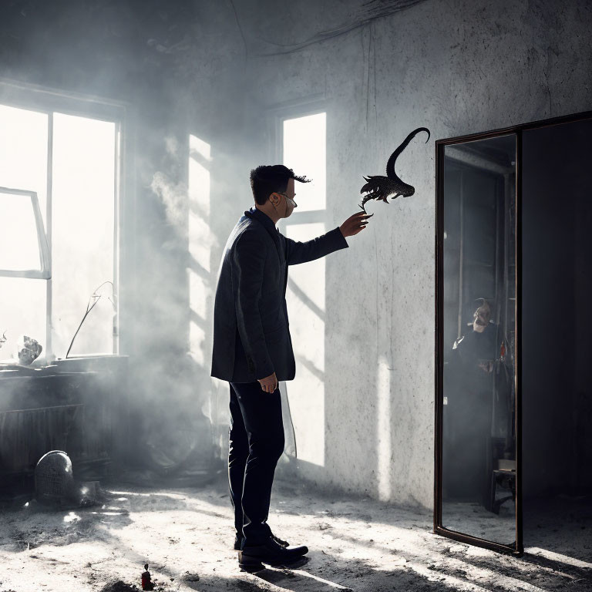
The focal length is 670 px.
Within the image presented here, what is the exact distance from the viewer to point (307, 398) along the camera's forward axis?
444cm

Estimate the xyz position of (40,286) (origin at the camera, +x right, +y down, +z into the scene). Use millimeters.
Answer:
(-1712, -65, 4480)

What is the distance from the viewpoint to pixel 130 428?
4.81 metres

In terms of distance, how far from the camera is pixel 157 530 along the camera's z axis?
3.50 metres

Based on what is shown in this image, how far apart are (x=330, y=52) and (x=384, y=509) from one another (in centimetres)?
286

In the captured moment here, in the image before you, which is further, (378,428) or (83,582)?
(378,428)

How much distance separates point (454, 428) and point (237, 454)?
112 centimetres

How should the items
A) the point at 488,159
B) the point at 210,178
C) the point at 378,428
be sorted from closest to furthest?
the point at 488,159 → the point at 378,428 → the point at 210,178

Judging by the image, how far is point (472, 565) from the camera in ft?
9.73

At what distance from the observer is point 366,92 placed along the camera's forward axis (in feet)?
13.6

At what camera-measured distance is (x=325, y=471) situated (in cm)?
431

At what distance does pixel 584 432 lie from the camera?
10.5 feet

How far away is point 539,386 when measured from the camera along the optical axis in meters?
3.24

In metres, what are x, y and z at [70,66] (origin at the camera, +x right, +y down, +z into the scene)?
(-1.53, -1.56, 4.55)

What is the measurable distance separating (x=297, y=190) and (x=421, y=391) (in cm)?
162

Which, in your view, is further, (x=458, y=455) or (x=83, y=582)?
(x=458, y=455)

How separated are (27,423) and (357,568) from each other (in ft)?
7.77

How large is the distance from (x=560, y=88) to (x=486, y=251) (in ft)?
2.91

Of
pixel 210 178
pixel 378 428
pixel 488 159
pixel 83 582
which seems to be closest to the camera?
pixel 83 582

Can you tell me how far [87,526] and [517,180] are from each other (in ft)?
9.24

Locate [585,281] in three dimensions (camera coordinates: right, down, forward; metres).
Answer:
(1.40, -0.07, 3.22)

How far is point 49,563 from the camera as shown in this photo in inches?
118

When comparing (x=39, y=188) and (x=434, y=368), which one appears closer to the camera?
(x=434, y=368)
